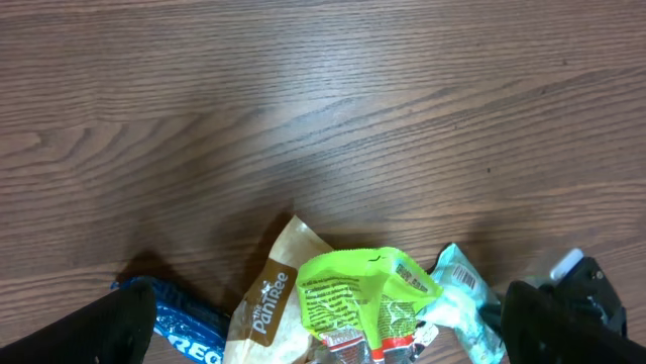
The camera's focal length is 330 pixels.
(1) From this vantage point, how far off is point (x=557, y=71)? Tell me briefly.
Solution: Looks like 331 millimeters.
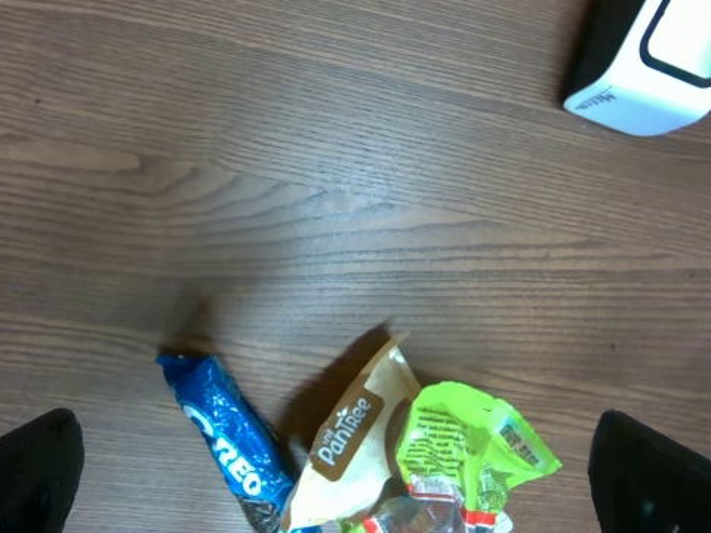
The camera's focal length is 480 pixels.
(2) From this vantage point, how far off is point (x=58, y=123)? Tell me briefly.
Solution: Looks like 315 millimeters.
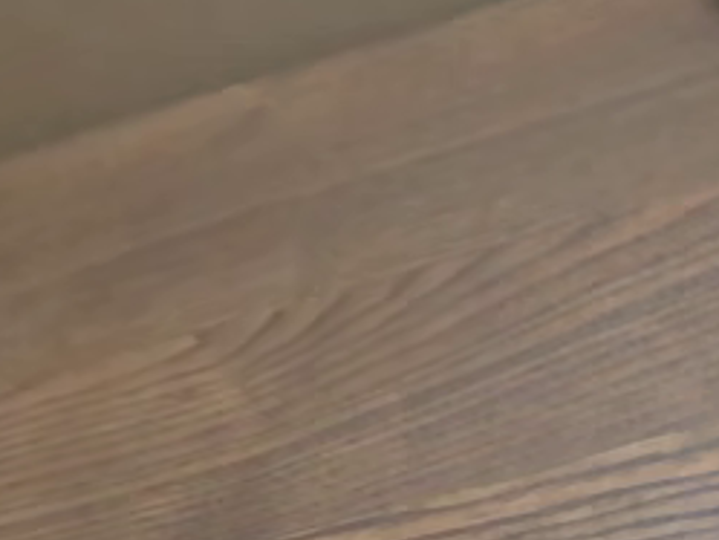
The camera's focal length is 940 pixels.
(3) From this vantage point, how far off is point (x=437, y=4)? Tell me briefly.
Solution: Looks like 615 millimeters.
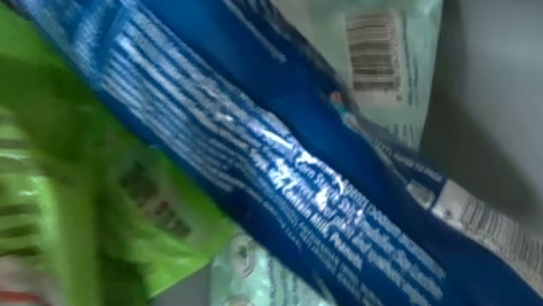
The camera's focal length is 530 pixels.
(4) From this vantage point, how far off is point (x=466, y=102)? Tell me briefly.
Solution: Looks like 173 millimeters.
